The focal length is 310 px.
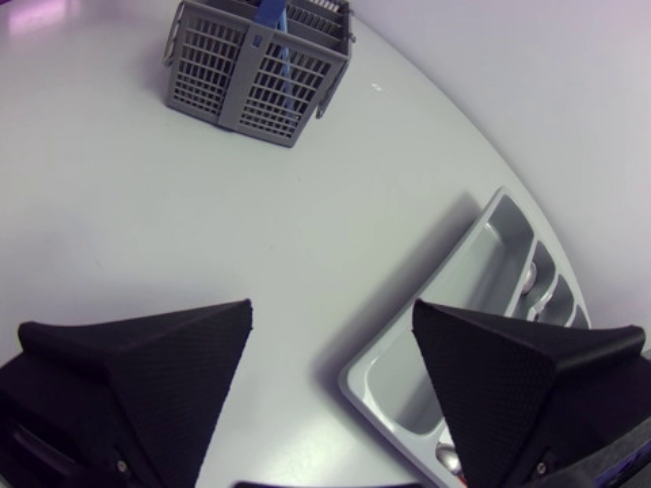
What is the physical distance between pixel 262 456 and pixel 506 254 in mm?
391

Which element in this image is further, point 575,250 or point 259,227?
point 575,250

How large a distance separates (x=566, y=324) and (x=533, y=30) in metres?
0.59

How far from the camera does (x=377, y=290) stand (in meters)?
0.27

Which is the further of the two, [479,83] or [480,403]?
[479,83]

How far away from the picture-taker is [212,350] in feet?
0.25

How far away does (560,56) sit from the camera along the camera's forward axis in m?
0.41

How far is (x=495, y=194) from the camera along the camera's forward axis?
0.36 m

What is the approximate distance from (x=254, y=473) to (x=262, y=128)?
0.29 metres

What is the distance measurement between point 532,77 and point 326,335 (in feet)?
2.20

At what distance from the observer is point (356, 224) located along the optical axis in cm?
29.7

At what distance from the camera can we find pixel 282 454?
171 millimetres

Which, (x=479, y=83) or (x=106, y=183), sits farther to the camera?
(x=479, y=83)

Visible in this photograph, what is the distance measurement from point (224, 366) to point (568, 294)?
0.48 m

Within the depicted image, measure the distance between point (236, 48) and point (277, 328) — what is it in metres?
0.22

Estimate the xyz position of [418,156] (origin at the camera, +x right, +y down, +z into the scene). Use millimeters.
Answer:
(133, -125, 416)

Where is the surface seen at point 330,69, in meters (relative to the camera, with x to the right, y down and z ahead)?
(0.003, -0.141, 0.221)

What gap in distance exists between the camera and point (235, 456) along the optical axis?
0.16 meters

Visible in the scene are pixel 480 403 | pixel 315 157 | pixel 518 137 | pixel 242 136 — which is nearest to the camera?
pixel 480 403

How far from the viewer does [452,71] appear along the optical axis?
1.982 ft

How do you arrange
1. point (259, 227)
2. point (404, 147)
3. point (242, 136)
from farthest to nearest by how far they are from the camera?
point (404, 147)
point (242, 136)
point (259, 227)

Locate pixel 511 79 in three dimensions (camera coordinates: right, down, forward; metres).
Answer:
(0.413, -0.362, 0.521)

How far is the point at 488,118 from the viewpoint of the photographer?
604 millimetres
